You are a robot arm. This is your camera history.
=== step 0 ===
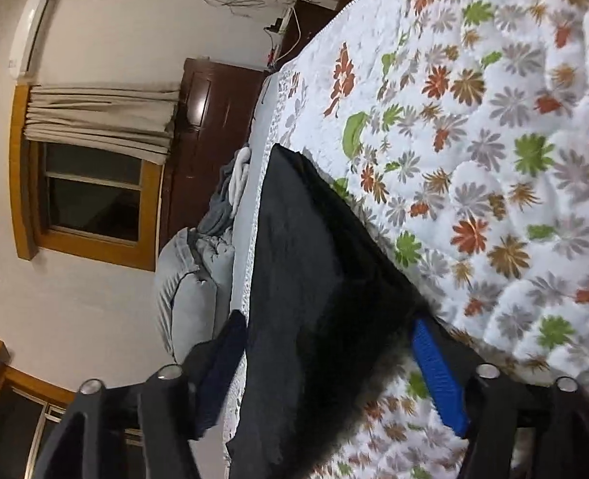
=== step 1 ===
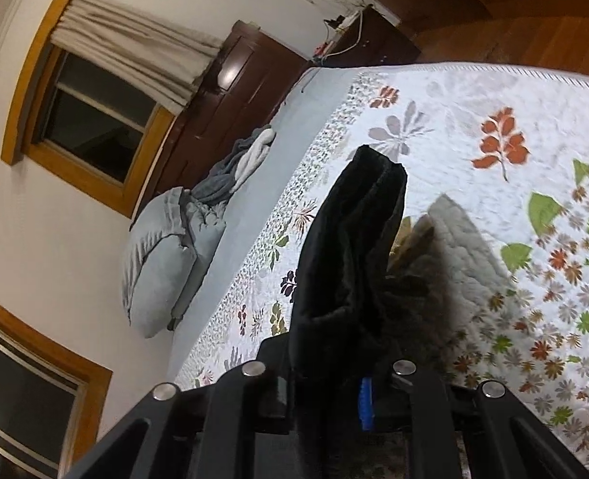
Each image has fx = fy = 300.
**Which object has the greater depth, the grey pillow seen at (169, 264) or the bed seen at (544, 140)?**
the grey pillow

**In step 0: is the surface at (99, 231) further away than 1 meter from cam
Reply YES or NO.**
YES

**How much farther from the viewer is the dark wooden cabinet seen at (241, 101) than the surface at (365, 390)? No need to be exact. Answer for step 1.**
1.7 meters

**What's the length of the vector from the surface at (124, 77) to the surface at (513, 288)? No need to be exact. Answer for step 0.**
2.4 meters

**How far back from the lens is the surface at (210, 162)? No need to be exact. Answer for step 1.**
2.0 meters

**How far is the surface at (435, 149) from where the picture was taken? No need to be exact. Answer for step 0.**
0.1 meters

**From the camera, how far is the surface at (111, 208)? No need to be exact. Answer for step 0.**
2.3 meters

